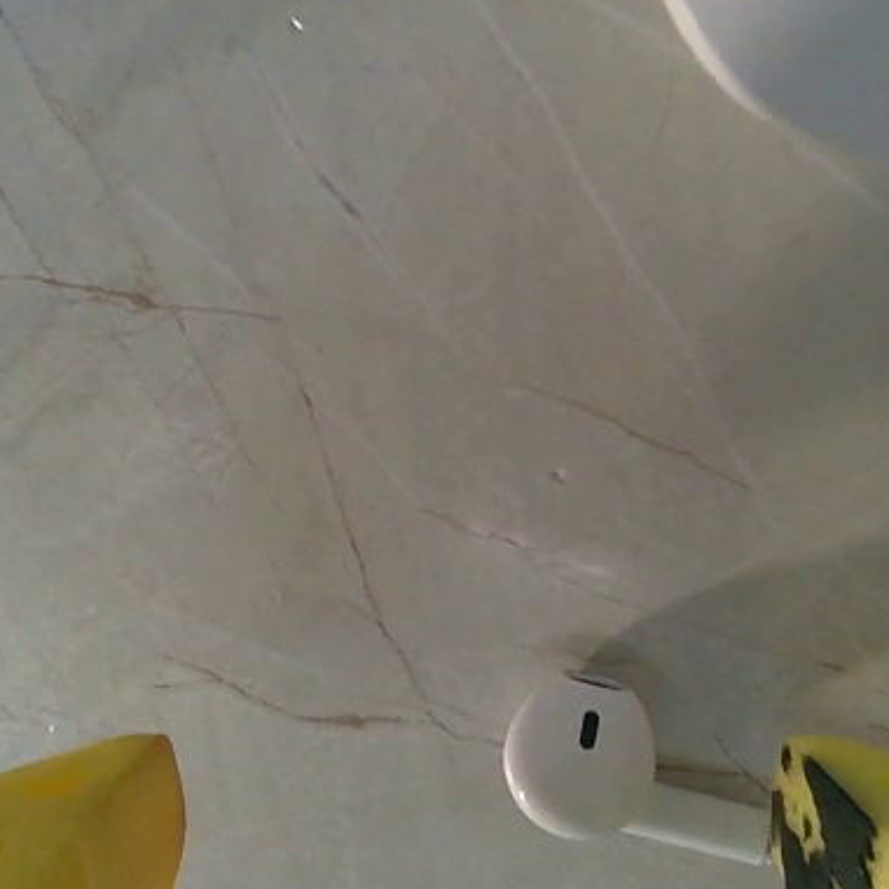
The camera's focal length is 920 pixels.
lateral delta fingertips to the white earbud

Just about 1.1 centimeters to the right.

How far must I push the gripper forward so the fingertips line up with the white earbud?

0.7 centimeters from the fingertips.

